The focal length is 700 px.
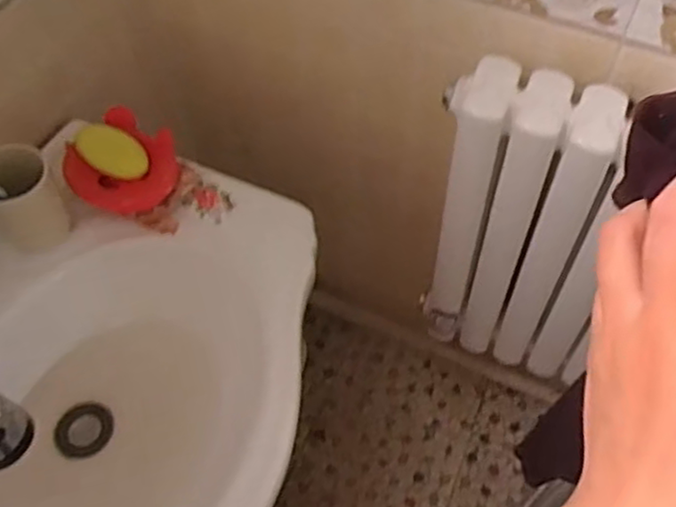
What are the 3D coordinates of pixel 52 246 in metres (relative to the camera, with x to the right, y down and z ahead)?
(-0.297, -0.009, 0.763)

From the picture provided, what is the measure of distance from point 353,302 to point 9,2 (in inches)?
32.83

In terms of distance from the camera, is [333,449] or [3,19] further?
[333,449]

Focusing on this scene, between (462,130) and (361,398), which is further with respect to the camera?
(361,398)

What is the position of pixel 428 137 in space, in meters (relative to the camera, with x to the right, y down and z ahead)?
(0.133, -0.169, 0.994)

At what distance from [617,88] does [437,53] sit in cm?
21.4

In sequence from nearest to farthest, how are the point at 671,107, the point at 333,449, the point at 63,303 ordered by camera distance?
the point at 671,107 → the point at 63,303 → the point at 333,449

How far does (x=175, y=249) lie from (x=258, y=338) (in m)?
0.145

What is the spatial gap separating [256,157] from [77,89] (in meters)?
0.306

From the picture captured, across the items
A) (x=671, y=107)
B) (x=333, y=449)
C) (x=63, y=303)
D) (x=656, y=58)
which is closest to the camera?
(x=671, y=107)

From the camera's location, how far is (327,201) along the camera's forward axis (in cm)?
119.9

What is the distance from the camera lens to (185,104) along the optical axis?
102.0 centimetres

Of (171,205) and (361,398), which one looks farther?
(361,398)

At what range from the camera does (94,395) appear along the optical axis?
2.615 ft

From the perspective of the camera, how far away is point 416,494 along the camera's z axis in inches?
52.67

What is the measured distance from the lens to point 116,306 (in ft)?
2.666

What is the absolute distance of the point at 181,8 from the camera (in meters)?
0.941

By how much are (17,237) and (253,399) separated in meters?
0.288

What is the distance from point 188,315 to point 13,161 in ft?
0.780

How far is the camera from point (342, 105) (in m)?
0.995

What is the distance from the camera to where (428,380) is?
1439 millimetres

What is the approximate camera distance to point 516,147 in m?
0.742

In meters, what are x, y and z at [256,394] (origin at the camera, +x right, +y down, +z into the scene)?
(-0.080, 0.142, 0.726)
